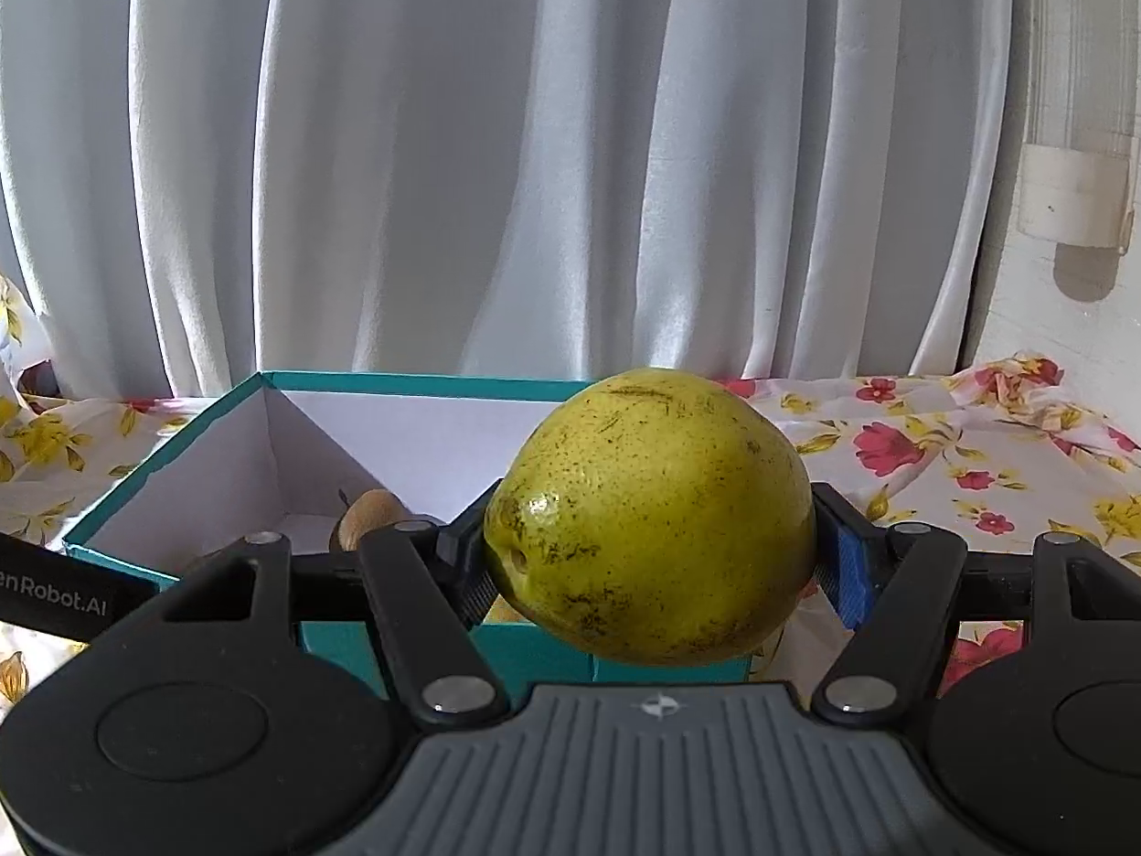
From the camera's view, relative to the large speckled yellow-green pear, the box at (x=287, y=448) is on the left.
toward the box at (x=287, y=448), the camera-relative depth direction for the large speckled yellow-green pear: farther
